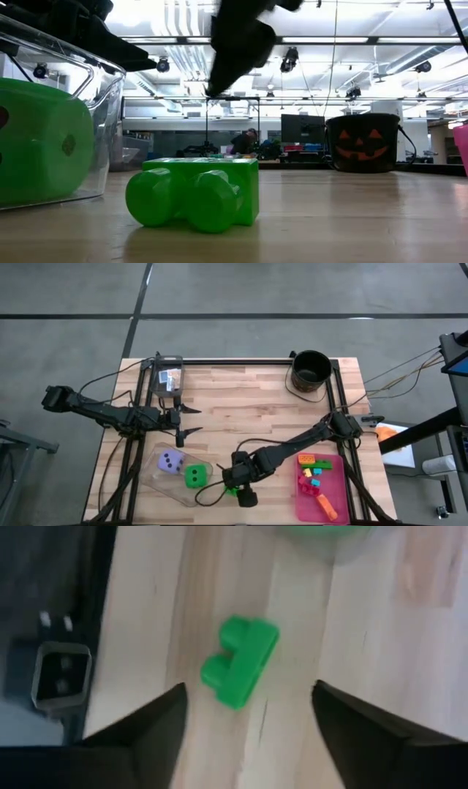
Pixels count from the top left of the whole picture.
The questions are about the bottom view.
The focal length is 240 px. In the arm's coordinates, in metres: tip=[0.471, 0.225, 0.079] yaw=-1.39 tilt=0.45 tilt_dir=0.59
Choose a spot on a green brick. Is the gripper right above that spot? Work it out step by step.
Green brick: at (239, 661)
Going straight down, the gripper lands at: (265, 684)
Gap right in the image ≈ -0.017 m
Gap up in the image ≈ 0.017 m
Image right, in the arm's axes = (cos(yaw), sin(yaw)) = (cos(-1.39), sin(-1.39)) = (0.180, -0.984)
Image up, in the arm's axes = (-sin(yaw), cos(yaw)) = (0.984, 0.180)
Move = gap right × image right + gap up × image up = -0.017 × (0.180, -0.984) + 0.017 × (0.984, 0.180) = (0.014, 0.020) m
New position = tip + move = (0.471, 0.225) + (0.014, 0.020) = (0.485, 0.245) m
Distance to move = √(0.014² + 0.020²) = 0.024 m
Lined up (within 0.02 m)? 0.024 ≥ 0.02, so no
